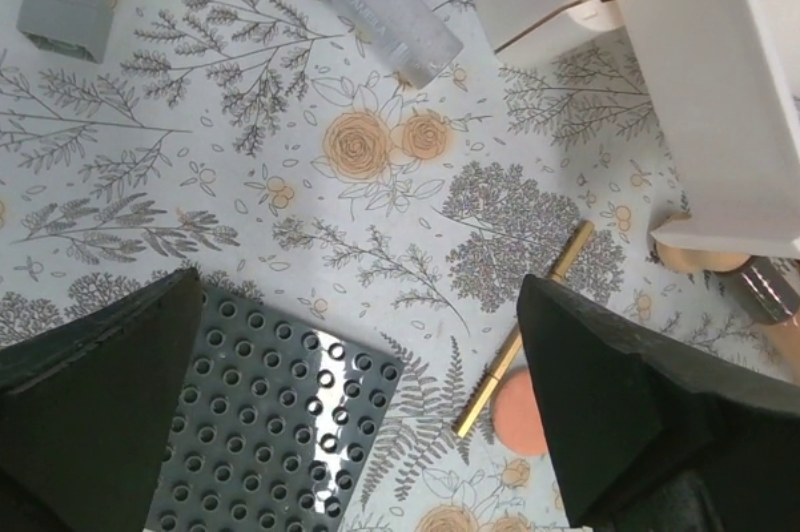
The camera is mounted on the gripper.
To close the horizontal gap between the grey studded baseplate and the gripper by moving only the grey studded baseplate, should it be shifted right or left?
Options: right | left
right
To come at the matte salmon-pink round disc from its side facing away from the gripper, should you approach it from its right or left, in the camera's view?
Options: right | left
right
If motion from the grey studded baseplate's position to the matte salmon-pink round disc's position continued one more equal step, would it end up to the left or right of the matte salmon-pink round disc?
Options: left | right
right
